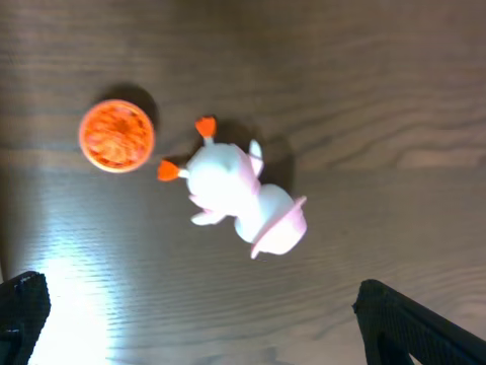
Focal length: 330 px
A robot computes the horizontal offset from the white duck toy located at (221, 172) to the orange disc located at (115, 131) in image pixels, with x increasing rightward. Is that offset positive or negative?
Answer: negative
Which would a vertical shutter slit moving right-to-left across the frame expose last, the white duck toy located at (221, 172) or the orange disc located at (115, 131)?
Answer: the orange disc
